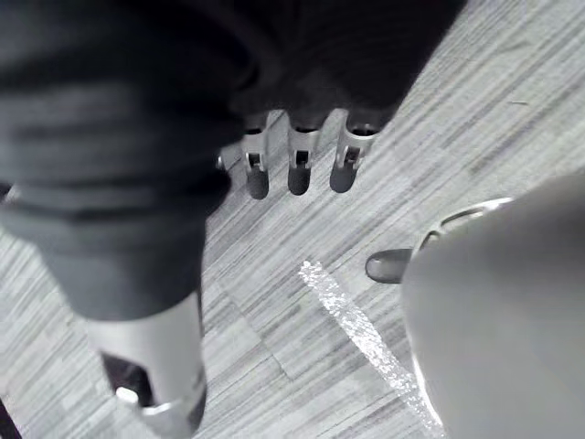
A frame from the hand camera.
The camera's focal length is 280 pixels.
(1) Let me know whether the surface at (165, 337) is farther from the camera than 0.1 m. (Y/N)
Solution: N.
(2) Which is the more faraway one, the surface at (168, 39) or the surface at (191, 369)?
Solution: surface at (191, 369)
(3) Where along the depth axis is the surface at (170, 176), counting from the camera in m? Leave out the unit.
Solution: 0.053
(4) Along the viewing direction, how far away is the surface at (368, 336) in m? Leave out the unit.
Solution: 0.563
(5) What depth would a depth sensor at the camera report for the surface at (566, 126) in m? Leave out the unit.
Solution: 0.450
(6) What's the depth of the surface at (388, 327) in this frame in m? Leave out the unit.
Solution: 0.550
(7) I'm wondering how far the surface at (165, 337) is from the surface at (170, 176). Use m. Leave out the unit.
Solution: 0.042
